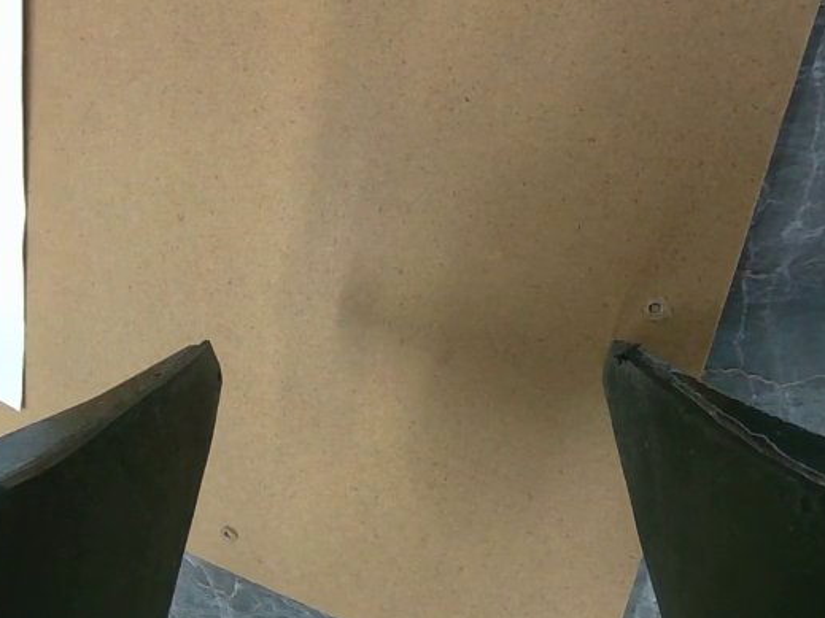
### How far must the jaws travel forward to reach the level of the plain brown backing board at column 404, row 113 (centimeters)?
5.0 cm

